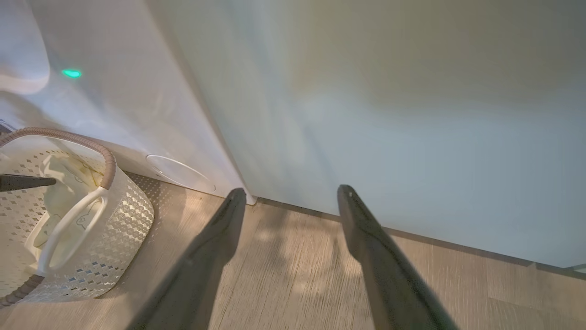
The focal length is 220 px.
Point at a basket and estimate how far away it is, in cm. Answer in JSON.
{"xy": [124, 215], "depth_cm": 32.1}
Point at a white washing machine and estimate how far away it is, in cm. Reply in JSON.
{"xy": [115, 92], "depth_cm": 19.8}
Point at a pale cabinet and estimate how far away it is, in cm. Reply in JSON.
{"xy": [412, 115], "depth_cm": 13.5}
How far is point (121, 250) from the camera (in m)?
0.330
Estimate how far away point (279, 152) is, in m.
0.211
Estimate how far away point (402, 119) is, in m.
0.140
